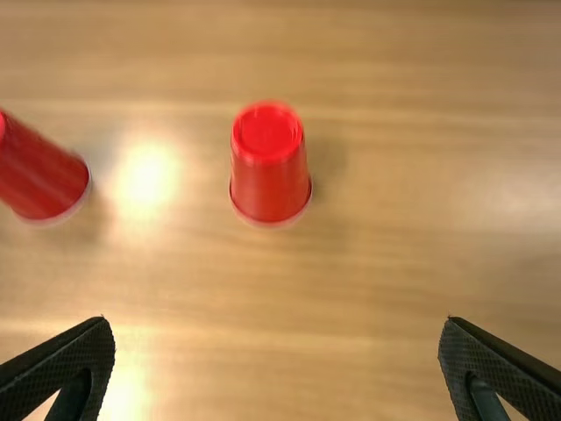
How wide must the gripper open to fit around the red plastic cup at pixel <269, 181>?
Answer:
It's about 2.7 inches across.
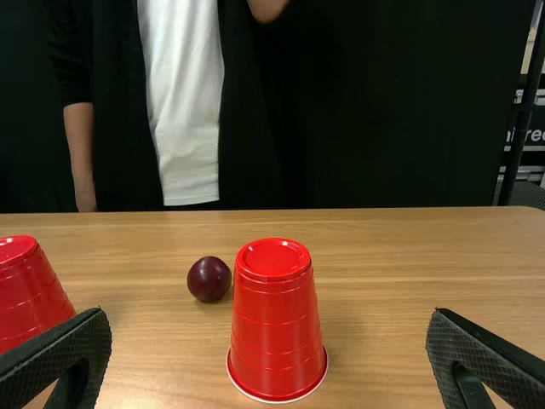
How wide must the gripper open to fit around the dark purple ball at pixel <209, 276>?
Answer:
It's about 2.0 inches across.
